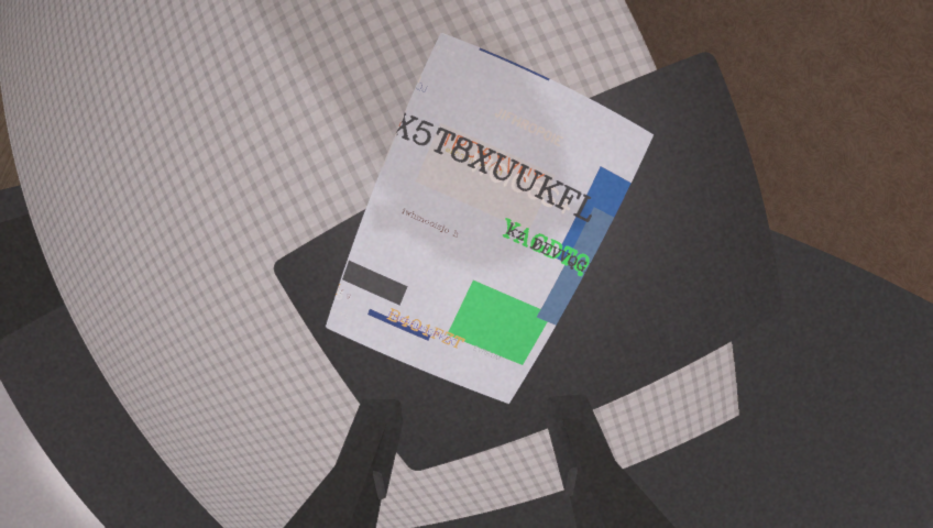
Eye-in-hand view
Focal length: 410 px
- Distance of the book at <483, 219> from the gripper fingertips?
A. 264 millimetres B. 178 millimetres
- B
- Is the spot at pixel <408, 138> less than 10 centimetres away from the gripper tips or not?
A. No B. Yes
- A
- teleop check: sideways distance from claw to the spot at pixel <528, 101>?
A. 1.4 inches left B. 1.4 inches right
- B
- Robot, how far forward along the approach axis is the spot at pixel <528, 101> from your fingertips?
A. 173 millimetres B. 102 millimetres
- A
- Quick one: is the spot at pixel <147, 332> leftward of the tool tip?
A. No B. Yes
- B
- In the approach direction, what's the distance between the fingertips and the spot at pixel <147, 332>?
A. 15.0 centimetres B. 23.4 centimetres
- B
